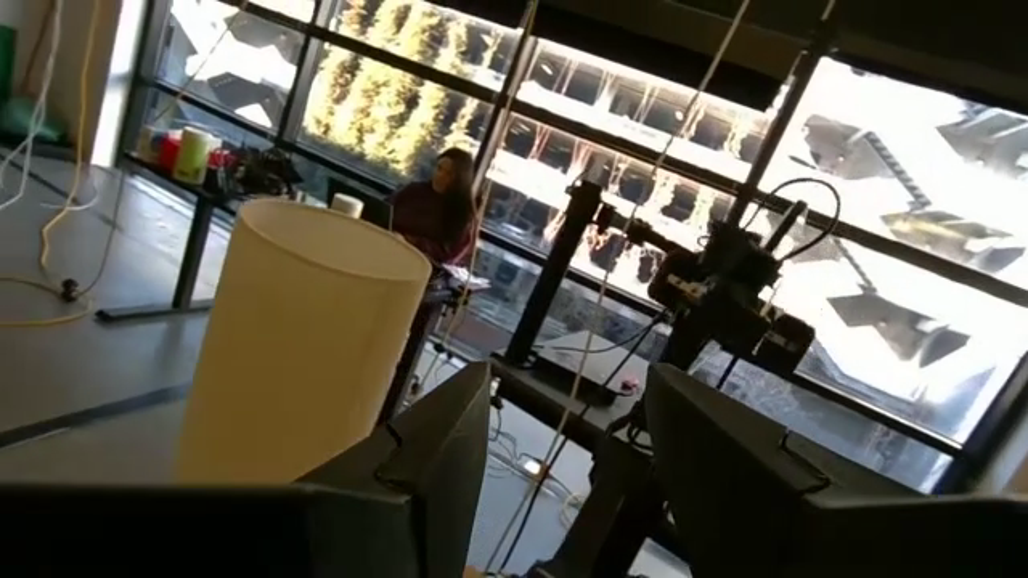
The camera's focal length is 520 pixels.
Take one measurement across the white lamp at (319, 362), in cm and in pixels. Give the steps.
Real span ≈ 14.5 cm
Edges: (207, 333), (389, 380)
Span in the image = √((389 − 207)² + (380 − 333)²) = 188 px
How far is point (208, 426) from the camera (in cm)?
41.0
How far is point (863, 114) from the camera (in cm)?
280.1
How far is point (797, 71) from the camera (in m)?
2.669
